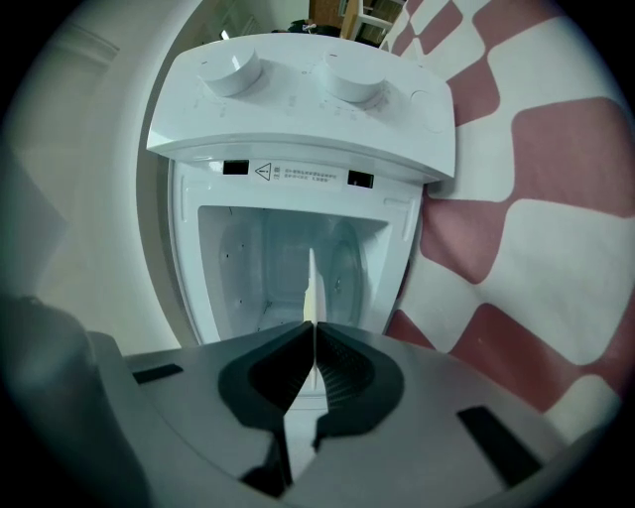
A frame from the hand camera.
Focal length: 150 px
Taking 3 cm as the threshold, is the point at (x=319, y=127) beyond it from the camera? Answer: yes
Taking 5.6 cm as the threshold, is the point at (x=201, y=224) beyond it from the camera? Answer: yes
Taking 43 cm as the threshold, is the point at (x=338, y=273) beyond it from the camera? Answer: no
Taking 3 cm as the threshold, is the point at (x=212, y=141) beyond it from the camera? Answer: yes
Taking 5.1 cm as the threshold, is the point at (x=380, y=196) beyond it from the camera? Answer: yes
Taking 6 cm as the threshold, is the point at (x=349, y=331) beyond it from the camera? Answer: yes
